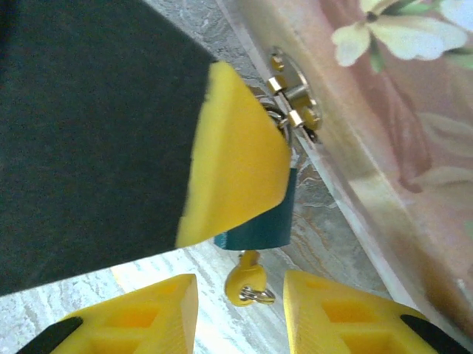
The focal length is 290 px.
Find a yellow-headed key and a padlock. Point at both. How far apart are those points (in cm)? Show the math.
Yellow-headed key: pixel (245, 285), depth: about 11.0 cm
Padlock: pixel (260, 225), depth: about 9.3 cm
Gap in the image plane: about 2.6 cm
Depth gap = 11.0 - 9.3 = 1.7 cm
Distance = sqrt(gap in the image plane^2 + depth gap^2) = sqrt(2.6^2 + 1.7^2) = 3.1 cm
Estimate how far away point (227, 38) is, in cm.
15.7
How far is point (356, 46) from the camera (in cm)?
5.8
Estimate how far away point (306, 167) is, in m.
0.14
